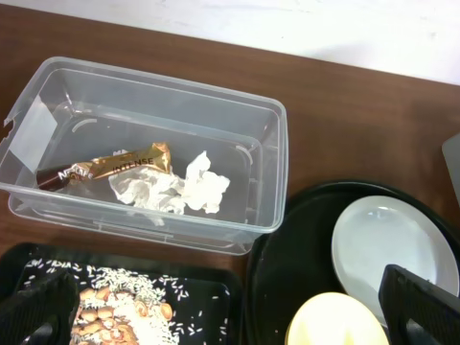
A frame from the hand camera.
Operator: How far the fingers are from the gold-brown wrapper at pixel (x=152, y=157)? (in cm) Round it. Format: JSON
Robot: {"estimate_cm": 33}
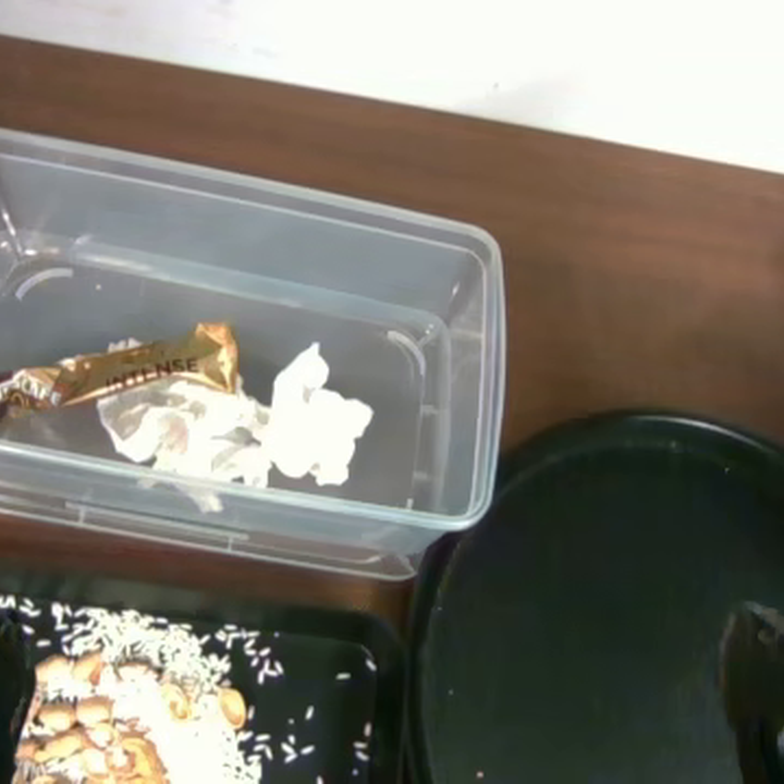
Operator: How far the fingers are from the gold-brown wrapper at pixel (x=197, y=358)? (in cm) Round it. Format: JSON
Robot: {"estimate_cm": 33}
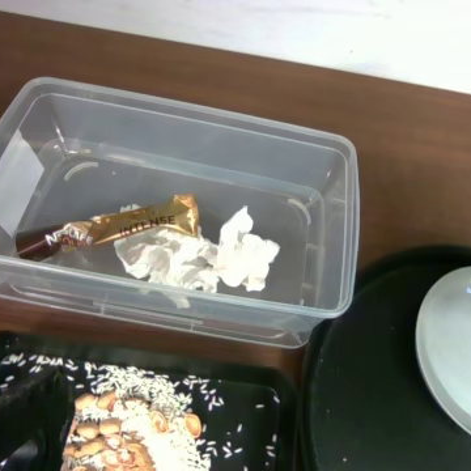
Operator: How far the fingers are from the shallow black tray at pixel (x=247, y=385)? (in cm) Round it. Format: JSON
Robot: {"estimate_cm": 32}
